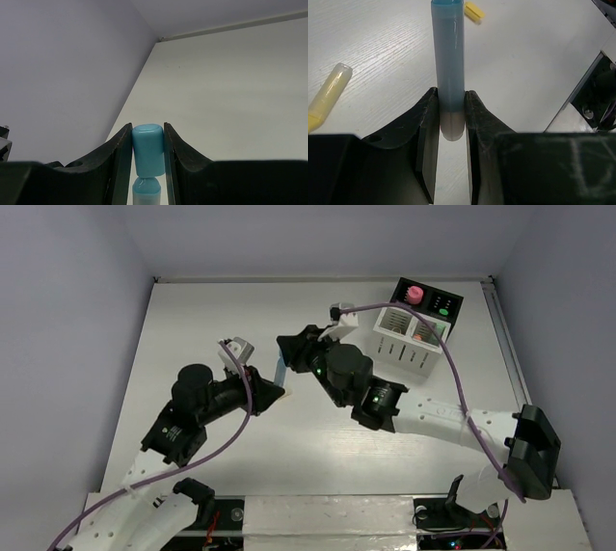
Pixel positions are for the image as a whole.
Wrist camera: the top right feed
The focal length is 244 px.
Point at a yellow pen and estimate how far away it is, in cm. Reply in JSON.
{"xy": [326, 96], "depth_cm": 30.5}
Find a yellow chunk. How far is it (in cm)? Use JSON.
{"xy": [474, 11], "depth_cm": 46.3}
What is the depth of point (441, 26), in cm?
10.9
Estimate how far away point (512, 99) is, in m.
0.441
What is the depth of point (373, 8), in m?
0.393
